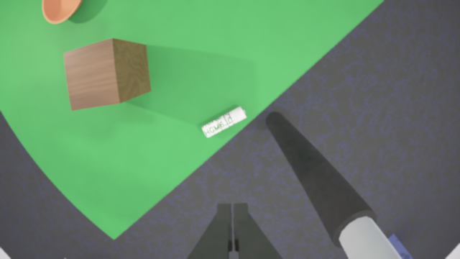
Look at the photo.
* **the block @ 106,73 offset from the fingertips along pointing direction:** 2.5 inches
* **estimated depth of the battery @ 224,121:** 9.1 inches
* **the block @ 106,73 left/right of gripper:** left
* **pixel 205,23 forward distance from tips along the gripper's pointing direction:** 5.6 inches
